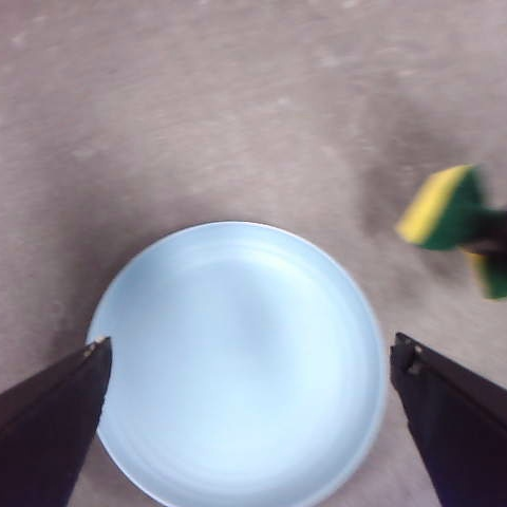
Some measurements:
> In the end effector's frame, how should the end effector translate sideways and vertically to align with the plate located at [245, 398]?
left by 0.005 meters; down by 0.140 meters
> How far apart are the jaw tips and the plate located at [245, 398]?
0.215 meters
